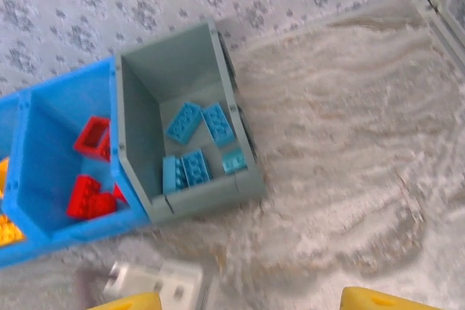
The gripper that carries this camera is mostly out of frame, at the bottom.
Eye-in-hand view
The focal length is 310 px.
> To grab the grey bin near [192, 195], do I steer left or right? Tell me briefly.
Left, that's it.
> Could you estimate how far the grey bin near [192, 195] is from the camera? Answer in a sentence.
I'd estimate 38.5 cm.
